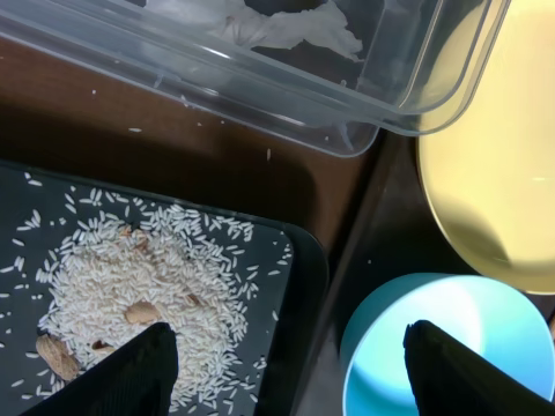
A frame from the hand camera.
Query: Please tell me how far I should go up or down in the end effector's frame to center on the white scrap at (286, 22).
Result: up by 7.3cm
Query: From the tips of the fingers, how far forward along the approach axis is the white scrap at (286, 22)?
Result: 13.2cm
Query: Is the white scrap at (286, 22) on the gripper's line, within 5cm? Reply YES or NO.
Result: NO
